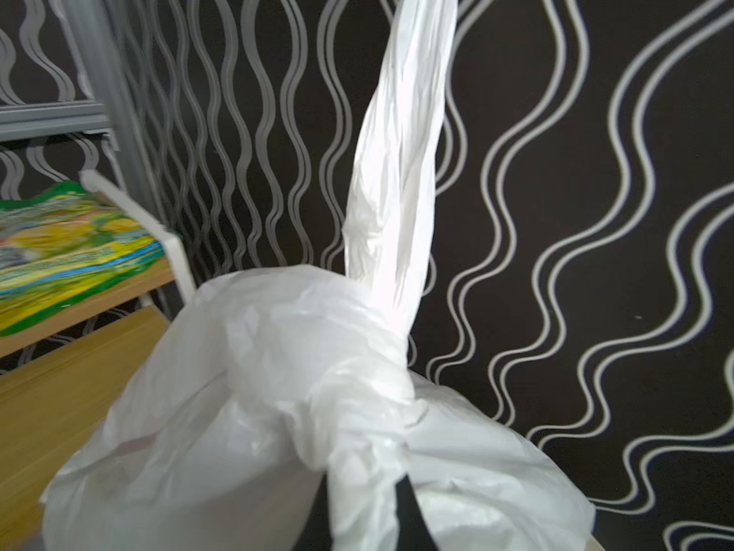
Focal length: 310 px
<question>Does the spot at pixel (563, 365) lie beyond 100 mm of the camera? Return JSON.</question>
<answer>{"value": true}</answer>
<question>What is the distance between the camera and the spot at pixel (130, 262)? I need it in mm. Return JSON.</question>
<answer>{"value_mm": 248}</answer>
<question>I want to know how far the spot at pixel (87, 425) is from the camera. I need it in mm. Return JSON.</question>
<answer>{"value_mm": 325}</answer>
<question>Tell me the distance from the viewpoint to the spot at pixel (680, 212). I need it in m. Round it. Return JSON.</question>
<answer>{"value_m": 0.13}</answer>
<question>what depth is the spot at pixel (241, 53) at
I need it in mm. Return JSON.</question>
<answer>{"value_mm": 246}</answer>
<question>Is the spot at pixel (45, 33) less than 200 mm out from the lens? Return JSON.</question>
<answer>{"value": false}</answer>
